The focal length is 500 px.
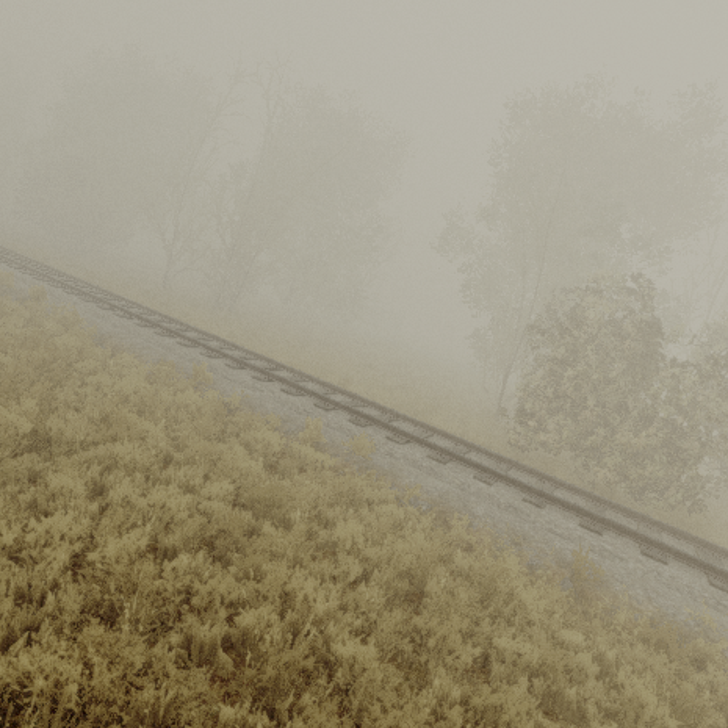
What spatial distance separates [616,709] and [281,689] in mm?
3700

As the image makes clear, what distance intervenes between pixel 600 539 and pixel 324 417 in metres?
5.75

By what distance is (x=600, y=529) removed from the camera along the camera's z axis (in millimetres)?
9314

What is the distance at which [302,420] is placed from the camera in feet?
36.0

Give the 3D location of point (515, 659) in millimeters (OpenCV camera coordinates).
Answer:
(1572, 3091, 5514)

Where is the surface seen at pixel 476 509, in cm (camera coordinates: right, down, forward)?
(193, 252, 900)

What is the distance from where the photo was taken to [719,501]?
1794cm

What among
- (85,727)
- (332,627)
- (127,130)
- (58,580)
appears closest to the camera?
(85,727)

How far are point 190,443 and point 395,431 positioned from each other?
4.79 meters

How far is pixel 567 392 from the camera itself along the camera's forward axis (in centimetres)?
1422

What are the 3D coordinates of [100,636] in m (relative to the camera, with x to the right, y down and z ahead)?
(-1.87, 1.92, 3.53)

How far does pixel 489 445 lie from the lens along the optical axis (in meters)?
15.5

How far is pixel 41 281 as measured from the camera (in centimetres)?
1739

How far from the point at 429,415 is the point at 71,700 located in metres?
13.6

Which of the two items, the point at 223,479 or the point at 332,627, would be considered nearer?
the point at 332,627

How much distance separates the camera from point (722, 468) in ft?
52.3

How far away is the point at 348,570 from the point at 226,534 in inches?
61.0

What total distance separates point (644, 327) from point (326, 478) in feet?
36.7

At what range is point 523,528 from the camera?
8777mm

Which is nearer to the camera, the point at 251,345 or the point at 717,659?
the point at 717,659

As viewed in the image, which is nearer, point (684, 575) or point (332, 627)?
point (332, 627)

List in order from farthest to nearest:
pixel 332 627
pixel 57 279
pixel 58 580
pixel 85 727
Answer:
pixel 57 279, pixel 332 627, pixel 58 580, pixel 85 727
